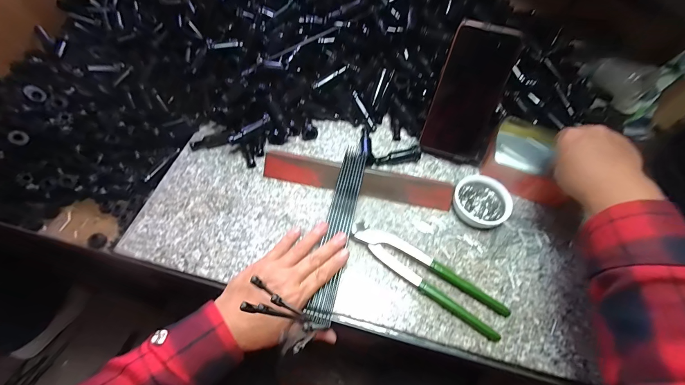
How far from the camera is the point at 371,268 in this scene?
0.37 meters

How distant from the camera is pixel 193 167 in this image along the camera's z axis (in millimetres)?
437

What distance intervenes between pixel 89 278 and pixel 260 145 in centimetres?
92.3

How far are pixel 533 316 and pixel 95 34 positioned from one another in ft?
2.34

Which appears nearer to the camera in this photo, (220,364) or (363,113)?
(220,364)

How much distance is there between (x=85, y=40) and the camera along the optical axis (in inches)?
18.07

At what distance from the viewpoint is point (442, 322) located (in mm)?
342

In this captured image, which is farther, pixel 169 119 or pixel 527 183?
pixel 169 119

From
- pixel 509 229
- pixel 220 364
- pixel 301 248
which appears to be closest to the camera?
pixel 220 364

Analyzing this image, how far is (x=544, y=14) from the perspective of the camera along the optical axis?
55.5cm

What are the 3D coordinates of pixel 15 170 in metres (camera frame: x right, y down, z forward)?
(-0.426, -0.029, 0.403)

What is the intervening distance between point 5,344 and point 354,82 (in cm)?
127.5

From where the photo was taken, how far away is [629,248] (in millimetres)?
247

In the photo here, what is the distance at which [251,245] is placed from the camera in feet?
1.25

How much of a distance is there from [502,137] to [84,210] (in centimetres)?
60.6

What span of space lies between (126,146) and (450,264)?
479mm

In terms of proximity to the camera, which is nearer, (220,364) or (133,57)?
(220,364)

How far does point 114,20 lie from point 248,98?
0.848 ft

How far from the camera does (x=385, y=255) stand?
374mm

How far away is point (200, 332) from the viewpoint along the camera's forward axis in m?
0.29

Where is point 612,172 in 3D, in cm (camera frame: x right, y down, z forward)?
(26.5, -2.0, 29.8)

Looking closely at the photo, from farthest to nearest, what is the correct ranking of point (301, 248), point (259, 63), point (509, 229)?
1. point (259, 63)
2. point (509, 229)
3. point (301, 248)

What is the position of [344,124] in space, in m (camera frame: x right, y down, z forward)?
(0.004, -0.109, 0.493)
